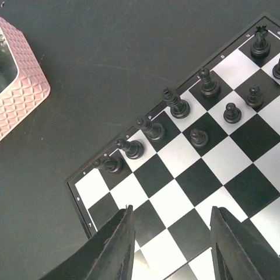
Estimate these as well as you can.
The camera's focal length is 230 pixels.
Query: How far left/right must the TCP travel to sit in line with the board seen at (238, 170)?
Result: Right by 5.8 cm.
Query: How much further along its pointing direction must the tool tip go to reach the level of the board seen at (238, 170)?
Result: Approx. 9.3 cm.
